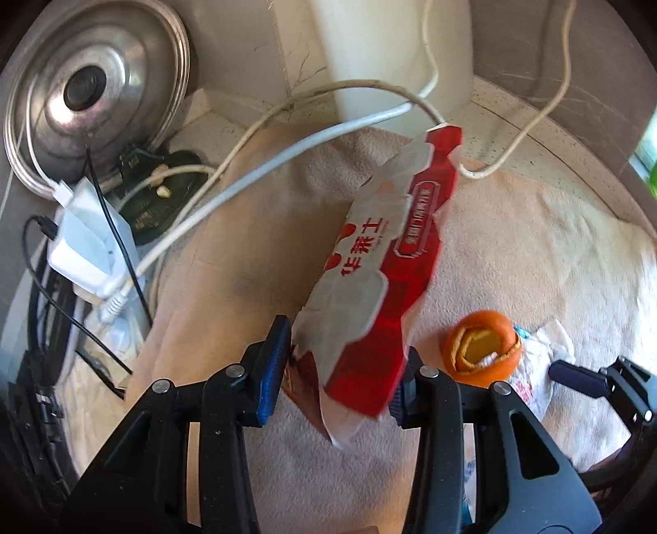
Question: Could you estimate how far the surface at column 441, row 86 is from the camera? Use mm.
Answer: 228

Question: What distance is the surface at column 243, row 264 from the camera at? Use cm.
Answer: 17.9

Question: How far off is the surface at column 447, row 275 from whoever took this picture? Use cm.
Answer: 16.7

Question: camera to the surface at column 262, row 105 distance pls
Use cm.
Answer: 23.9

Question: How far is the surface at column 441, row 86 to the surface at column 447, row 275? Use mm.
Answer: 232

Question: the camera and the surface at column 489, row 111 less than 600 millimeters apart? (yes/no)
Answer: Yes.

